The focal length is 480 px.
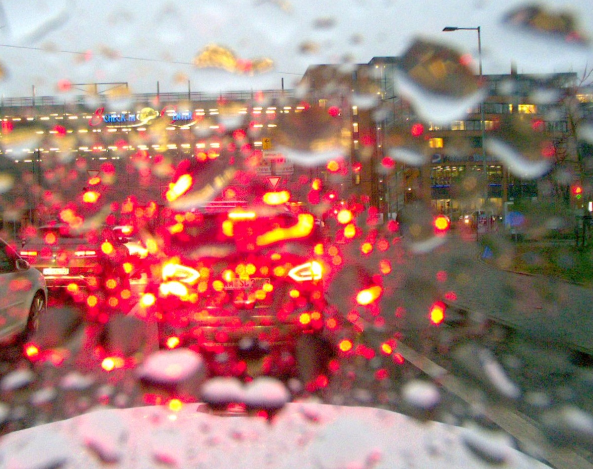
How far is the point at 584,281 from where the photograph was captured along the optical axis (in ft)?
32.5

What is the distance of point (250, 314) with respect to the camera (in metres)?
4.74

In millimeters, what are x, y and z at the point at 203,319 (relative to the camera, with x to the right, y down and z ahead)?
(-948, 821, 4656)

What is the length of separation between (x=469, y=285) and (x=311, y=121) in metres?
18.3

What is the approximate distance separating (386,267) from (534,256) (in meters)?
4.67

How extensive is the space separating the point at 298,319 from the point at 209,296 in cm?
93

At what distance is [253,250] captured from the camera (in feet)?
15.9

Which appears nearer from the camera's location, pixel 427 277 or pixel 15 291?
pixel 15 291

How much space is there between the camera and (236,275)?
4.82m

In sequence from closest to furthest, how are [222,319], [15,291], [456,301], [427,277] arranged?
[222,319], [15,291], [456,301], [427,277]

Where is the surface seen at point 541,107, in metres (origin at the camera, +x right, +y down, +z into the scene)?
(7.58, -4.04, 16.55)

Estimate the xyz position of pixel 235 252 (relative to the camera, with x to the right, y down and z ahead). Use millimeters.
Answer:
(-651, 172, 4785)

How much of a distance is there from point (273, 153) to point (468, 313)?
2030 centimetres

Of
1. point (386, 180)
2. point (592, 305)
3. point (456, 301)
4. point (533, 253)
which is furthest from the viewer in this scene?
point (386, 180)

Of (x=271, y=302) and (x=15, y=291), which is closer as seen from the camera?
(x=271, y=302)

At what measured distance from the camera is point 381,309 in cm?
862

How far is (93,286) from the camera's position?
9.54m

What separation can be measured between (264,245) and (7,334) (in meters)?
3.27

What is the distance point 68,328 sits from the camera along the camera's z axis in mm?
9308

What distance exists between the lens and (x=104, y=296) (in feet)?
31.9

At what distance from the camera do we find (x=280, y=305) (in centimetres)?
493

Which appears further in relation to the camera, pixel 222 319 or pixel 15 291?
pixel 15 291

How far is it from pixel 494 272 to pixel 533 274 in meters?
0.82
